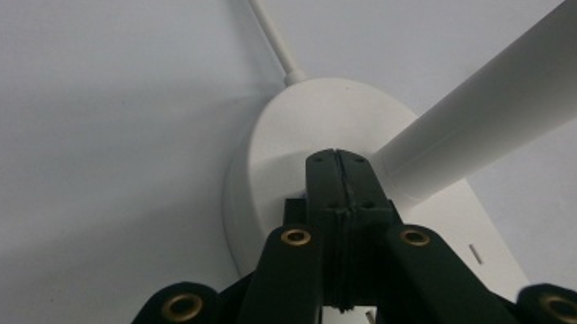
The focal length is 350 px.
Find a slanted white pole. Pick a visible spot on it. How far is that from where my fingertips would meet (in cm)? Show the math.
Where the fingertips would meet: at (330, 181), depth ≈ 11.4 cm
Slanted white pole: at (572, 64), depth ≈ 6.8 cm
Ahead = object depth - fingertip depth = 6.8 - 11.4 = -4.6 cm
Right of the fingertips ≈ 4.4 cm
Down from the fingertips ≈ -2.6 cm
Distance = √(ahead² + right² + down²) = √((-4.6)² + 4.4² + (-2.6)²) = 6.9 cm
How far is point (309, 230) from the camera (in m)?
0.072
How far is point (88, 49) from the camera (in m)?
0.137
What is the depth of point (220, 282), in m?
0.119
